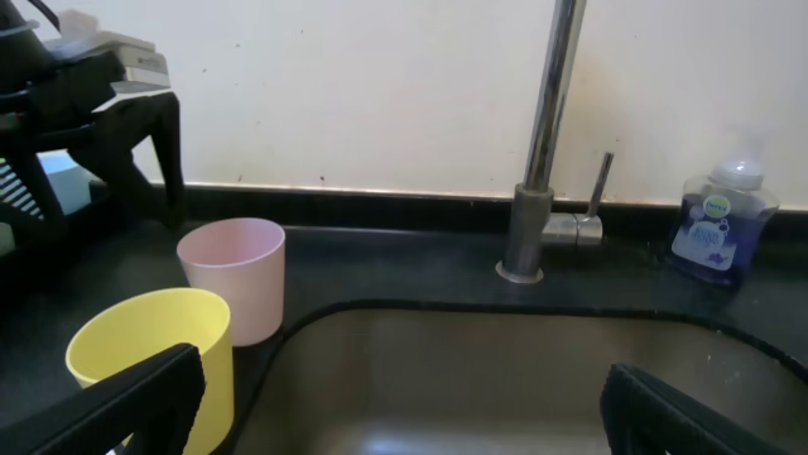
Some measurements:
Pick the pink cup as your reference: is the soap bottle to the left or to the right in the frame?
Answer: right
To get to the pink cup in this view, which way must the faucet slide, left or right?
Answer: left
